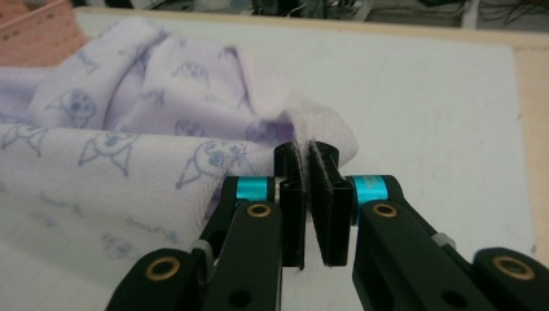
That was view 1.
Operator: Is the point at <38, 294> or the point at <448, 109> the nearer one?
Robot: The point at <38, 294>.
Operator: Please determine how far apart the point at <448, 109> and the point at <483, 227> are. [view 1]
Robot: 11.9 centimeters.
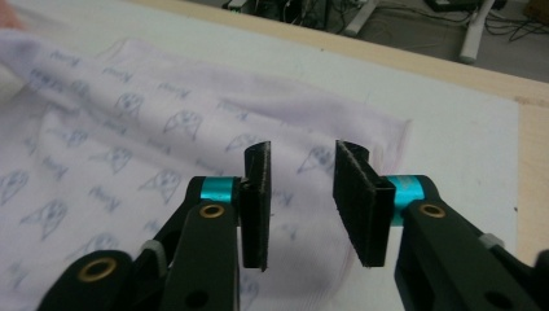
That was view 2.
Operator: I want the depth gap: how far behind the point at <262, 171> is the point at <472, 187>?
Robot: 11.7 centimeters.
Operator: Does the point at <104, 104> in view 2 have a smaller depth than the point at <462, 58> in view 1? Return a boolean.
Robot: True
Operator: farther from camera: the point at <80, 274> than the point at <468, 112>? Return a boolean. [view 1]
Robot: False
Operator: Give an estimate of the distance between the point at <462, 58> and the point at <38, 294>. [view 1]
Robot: 43.5 centimeters.
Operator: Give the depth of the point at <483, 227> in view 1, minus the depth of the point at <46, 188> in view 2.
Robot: -3.2 centimeters.
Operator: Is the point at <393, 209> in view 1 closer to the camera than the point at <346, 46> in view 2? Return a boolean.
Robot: True
